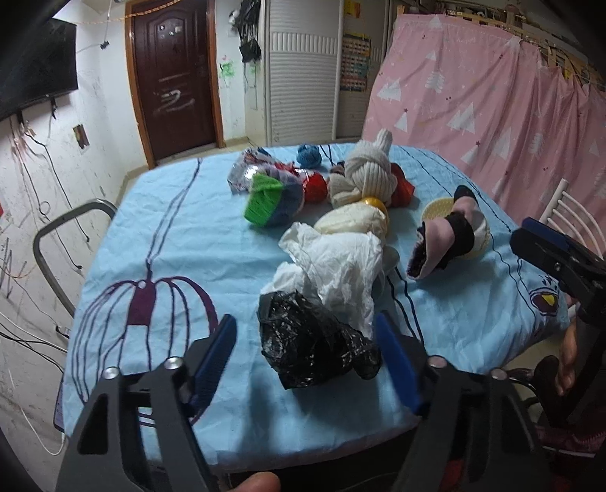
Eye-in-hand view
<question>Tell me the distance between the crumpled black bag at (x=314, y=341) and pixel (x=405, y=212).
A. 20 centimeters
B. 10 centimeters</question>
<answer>A</answer>
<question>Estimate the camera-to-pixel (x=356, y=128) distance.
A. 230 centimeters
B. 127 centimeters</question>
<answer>A</answer>
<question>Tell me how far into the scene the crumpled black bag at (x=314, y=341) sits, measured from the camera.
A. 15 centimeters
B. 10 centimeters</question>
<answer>B</answer>
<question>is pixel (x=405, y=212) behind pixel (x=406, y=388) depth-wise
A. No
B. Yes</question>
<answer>B</answer>
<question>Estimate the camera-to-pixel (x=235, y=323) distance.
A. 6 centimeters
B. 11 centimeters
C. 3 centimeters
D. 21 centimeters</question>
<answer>B</answer>
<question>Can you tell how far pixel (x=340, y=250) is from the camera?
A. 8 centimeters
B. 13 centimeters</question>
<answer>B</answer>
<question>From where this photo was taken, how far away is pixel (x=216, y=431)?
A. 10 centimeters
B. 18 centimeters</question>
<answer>A</answer>
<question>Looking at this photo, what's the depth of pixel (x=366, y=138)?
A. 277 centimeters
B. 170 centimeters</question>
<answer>B</answer>
